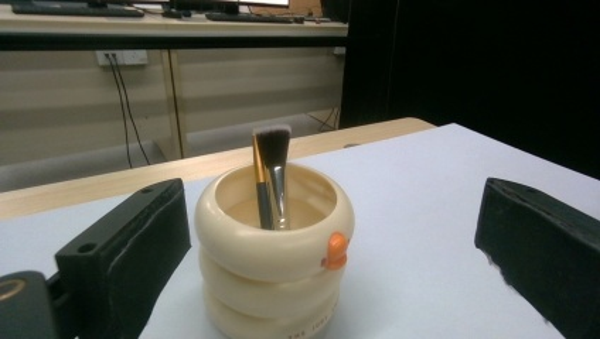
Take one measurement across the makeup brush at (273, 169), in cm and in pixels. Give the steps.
Physical size ≈ 6.8 cm
Edge pixels: (273, 126), (273, 222)
Size in pixels = 222 - 126 = 96 px
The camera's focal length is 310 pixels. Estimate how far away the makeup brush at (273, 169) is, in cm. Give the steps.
Distance = focal length * physical size / size in pixels = 310 * 6.8 / 96 = 22.0 cm
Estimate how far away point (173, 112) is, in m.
1.386
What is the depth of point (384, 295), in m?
0.251
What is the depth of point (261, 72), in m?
1.578
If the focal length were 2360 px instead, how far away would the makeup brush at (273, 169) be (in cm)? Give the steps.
Distance = focal length * physical size / size in pixels = 2360 * 6.8 / 96 = 167.2 cm
